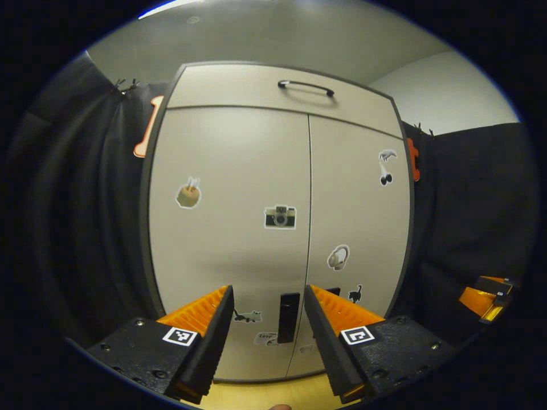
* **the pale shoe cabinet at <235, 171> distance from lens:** 24 cm
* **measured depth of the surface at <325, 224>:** 27 cm
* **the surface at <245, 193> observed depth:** 25 cm
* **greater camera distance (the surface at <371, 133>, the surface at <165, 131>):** The surface at <371, 133>
